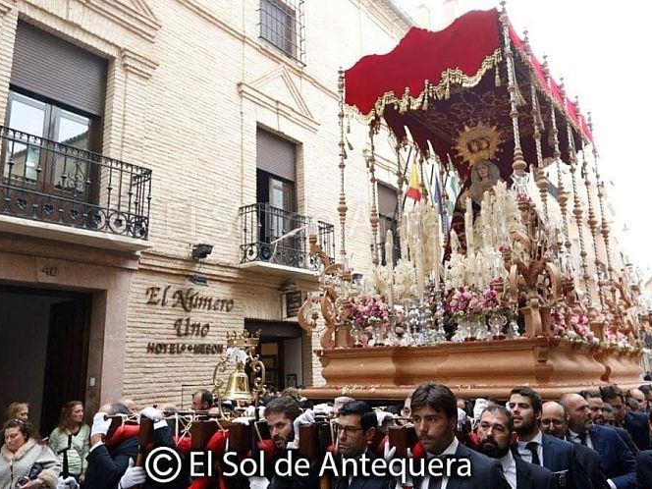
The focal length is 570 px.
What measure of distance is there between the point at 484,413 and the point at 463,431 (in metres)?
0.24

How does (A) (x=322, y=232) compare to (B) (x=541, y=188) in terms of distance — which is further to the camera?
(A) (x=322, y=232)

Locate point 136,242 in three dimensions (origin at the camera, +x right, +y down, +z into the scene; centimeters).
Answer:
(-240, -3, 724)

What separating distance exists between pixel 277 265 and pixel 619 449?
21.3 ft

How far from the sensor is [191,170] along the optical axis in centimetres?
886

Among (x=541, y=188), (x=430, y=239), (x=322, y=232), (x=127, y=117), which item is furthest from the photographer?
(x=322, y=232)

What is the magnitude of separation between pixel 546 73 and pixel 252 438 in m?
5.76

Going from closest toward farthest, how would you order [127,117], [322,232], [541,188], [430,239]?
1. [541,188]
2. [430,239]
3. [127,117]
4. [322,232]

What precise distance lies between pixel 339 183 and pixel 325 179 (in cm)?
46

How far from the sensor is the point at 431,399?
2.02 m

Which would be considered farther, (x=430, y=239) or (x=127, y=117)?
(x=127, y=117)

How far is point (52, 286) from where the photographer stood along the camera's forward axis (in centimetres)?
702

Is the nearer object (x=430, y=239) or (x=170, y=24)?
(x=430, y=239)

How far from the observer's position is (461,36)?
6.06m

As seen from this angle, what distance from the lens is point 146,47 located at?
8.59m

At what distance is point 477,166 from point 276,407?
5624 millimetres

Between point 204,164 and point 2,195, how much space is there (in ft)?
10.6

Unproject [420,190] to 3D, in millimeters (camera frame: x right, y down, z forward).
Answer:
(1499, -863, 9084)

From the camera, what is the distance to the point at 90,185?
759 centimetres

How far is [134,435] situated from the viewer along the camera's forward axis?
3132mm

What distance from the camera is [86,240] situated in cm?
694

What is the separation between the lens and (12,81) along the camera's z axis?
7037 millimetres

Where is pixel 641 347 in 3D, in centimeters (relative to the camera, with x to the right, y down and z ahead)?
(416, 135, 761)
